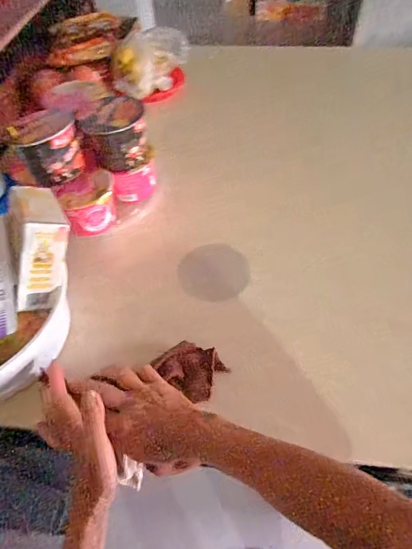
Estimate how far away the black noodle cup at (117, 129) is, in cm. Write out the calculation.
Endpoints: (113, 95), (113, 173)
Physical size ≈ 11.8 cm
Size in pixels = 173 - 95 = 78 px
Focal length ≈ 380 px
Distance from the camera = focal length * physical size / size in pixels = 380 * 11.8 / 78 = 57.5 cm
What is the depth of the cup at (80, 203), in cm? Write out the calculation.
Endpoints: (78, 177), (104, 231)
Physical size ≈ 9.3 cm
Size in pixels = sqrt((104 - 78)^2 + (231 - 177)^2) = 60 px
Distance from the camera = focal length * physical size / size in pixels = 380 * 9.3 / 60 = 58.9 cm
